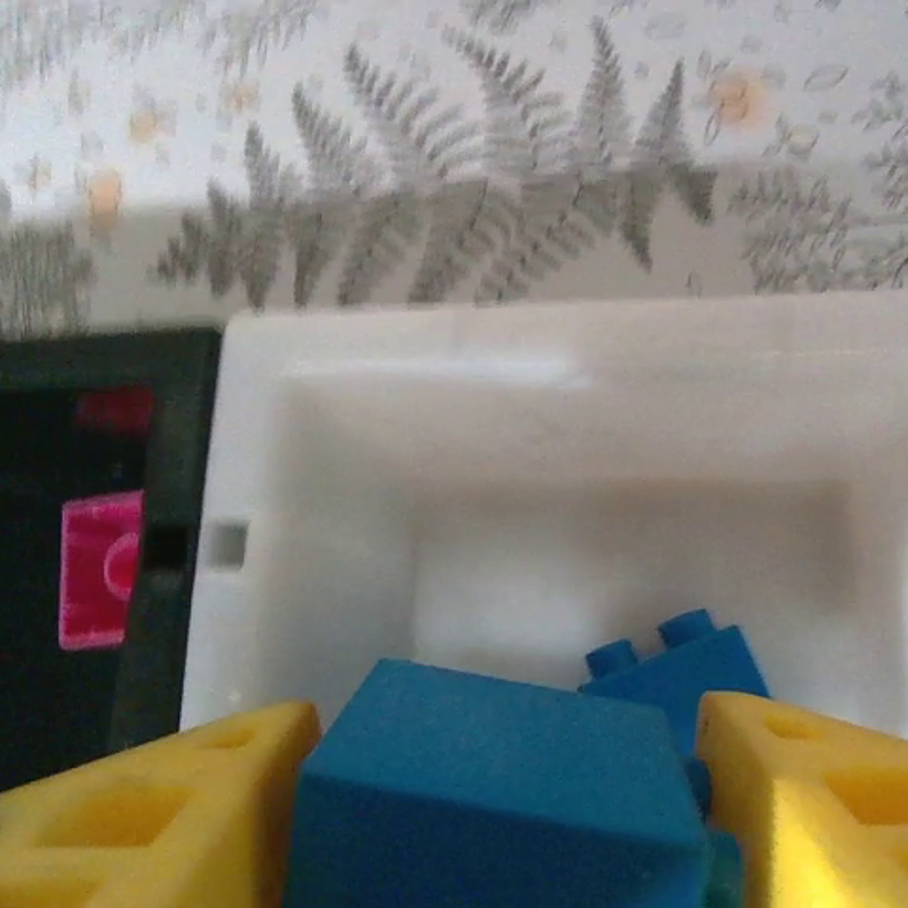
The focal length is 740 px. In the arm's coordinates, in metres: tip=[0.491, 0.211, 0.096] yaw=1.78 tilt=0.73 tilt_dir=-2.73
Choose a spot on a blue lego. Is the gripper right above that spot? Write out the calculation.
Blue lego: pixel (485, 776)
Where the gripper would land: (508, 734)
Offset right in the picture ≈ 0.001 m
Offset up in the picture ≈ -0.002 m
Picture right, in the arm's axes = (cos(yaw), sin(yaw)) = (cos(1.78), sin(1.78)) = (-0.208, 0.978)
Picture up, in the arm's axes = (-sin(yaw), cos(yaw)) = (-0.978, -0.208)
Move = offset right * picture right + offset up * picture up = 0.001 * (-0.208, 0.978) + (-0.002) * (-0.978, -0.208) = (0.002, 0.001) m
New position = tip + move = (0.491, 0.211) + (0.002, 0.001) = (0.493, 0.212) m
Distance to move = sqrt(0.002^2 + 0.001^2) = 0.002 m
Lined up (within 0.02 m)? 0.002 < 0.02, so yes
